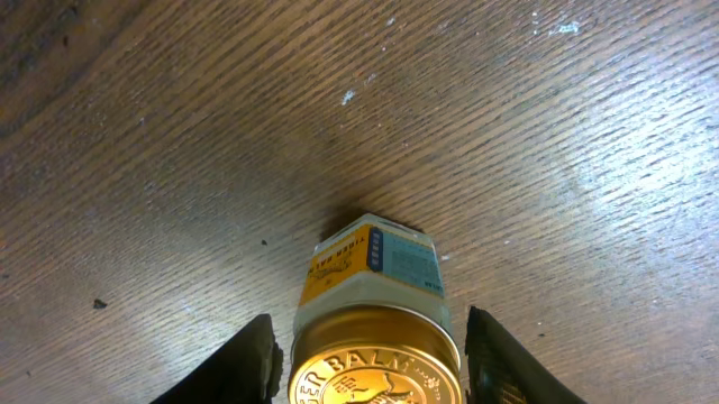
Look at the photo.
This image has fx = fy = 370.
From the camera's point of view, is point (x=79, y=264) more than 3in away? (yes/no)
Yes.
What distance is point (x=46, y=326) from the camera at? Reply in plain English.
The camera is separated from point (x=46, y=326) by 5.9in.
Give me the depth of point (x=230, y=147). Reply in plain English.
The depth of point (x=230, y=147) is 4.3in.
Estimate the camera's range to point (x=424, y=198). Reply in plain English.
Point (x=424, y=198) sits 4.4in from the camera.
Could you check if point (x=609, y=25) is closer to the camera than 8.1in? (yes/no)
Yes.
